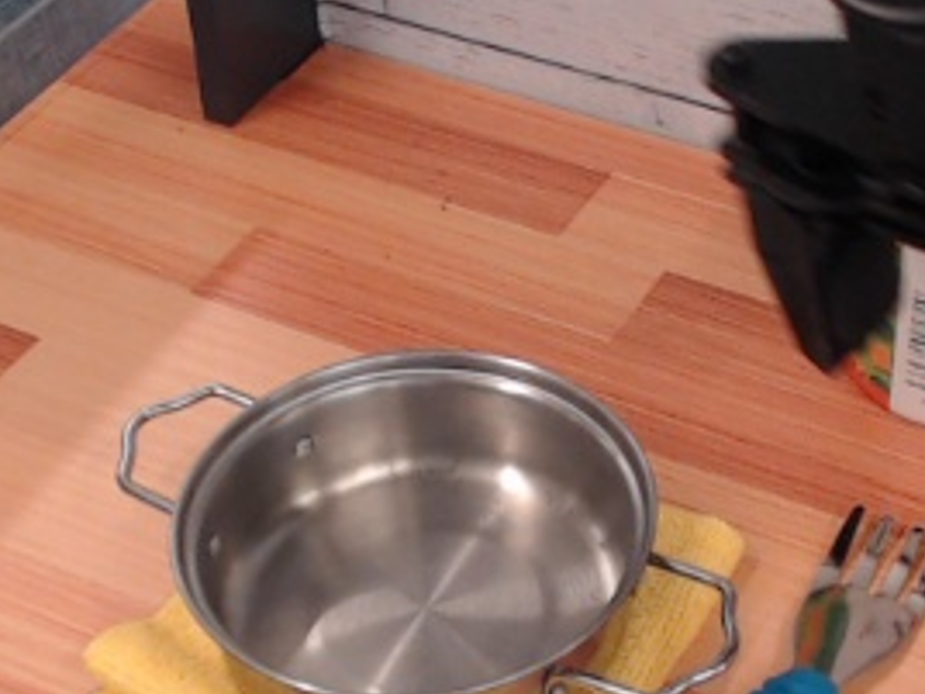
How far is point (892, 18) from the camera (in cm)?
32.0
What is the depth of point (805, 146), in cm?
38.2
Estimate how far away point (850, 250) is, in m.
0.40
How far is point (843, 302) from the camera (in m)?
0.41
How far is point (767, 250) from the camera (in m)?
0.40
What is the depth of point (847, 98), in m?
0.37
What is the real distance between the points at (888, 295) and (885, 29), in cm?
9.8
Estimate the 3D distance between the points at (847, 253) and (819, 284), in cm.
1.0
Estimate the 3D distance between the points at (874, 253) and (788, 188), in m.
0.04
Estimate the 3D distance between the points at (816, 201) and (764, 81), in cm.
2.4
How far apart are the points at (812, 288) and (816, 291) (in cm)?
0.1
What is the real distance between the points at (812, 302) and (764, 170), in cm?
3.0
